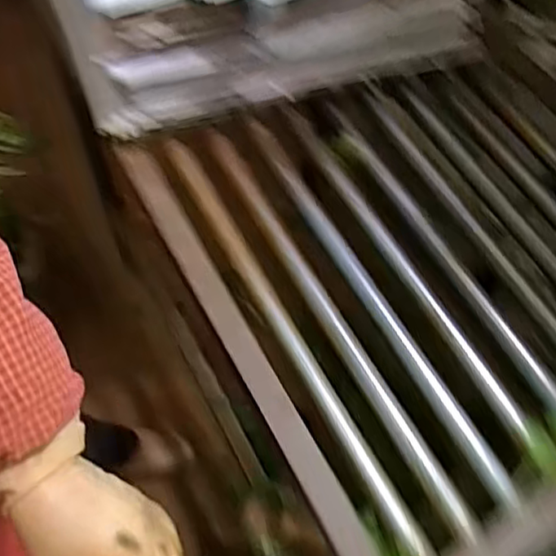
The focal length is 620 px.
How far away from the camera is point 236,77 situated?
2.090ft

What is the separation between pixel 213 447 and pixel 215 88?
0.814 meters

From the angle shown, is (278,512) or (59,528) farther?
(278,512)

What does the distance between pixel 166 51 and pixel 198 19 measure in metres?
0.048

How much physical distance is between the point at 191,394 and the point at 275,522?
1.303 ft

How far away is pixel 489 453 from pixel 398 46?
0.412 meters

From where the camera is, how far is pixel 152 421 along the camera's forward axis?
1.288 meters

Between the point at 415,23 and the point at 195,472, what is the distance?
951 millimetres

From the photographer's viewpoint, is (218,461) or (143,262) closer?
(218,461)

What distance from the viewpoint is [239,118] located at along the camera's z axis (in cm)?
66.9

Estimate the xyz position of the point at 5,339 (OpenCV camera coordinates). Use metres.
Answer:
(-0.162, 0.036, 0.372)

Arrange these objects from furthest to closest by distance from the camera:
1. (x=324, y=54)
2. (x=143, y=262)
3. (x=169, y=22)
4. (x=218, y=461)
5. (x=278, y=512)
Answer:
(x=143, y=262) → (x=218, y=461) → (x=278, y=512) → (x=324, y=54) → (x=169, y=22)

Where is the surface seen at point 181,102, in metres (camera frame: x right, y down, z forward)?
(-0.102, -0.185, 0.641)

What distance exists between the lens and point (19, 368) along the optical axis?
0.372 meters

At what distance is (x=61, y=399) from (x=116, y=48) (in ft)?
1.215

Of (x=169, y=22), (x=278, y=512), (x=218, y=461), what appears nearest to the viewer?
(x=169, y=22)

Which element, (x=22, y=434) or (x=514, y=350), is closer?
(x=22, y=434)

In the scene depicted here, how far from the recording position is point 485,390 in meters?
0.575

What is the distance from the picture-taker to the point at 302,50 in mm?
634

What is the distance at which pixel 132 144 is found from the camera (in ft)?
2.142

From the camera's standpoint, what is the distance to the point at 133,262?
4.558 ft

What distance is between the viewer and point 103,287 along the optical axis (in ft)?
4.725

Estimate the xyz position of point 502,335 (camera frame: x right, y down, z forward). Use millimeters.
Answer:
(218, 55, 616)
